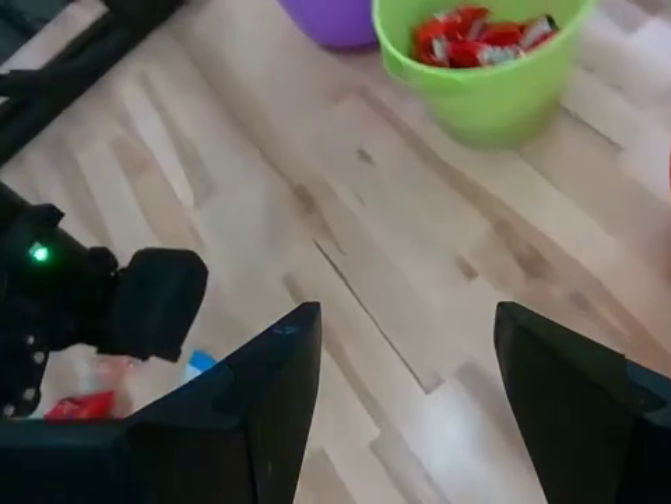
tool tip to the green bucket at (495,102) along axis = 22.1 centimeters
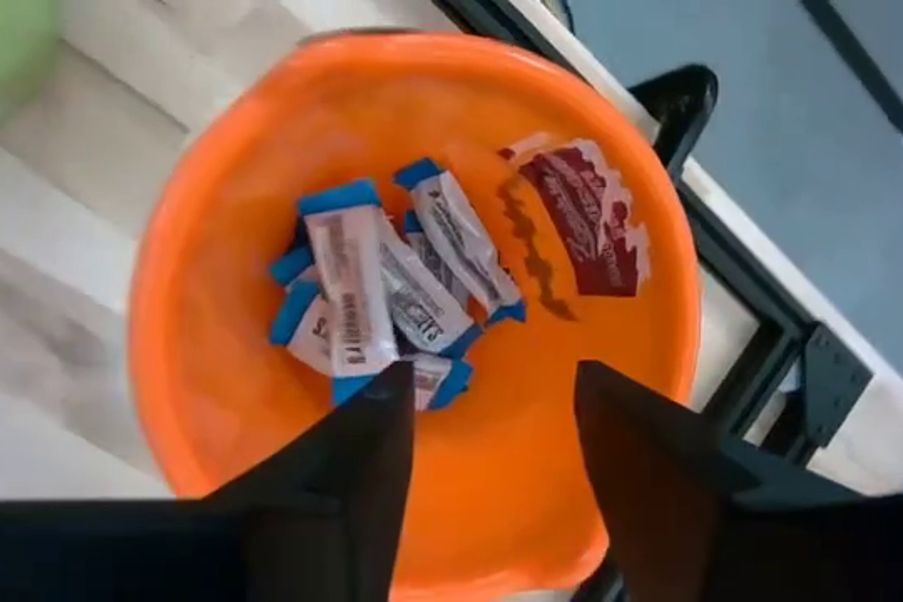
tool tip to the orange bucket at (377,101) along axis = 7.9 centimeters
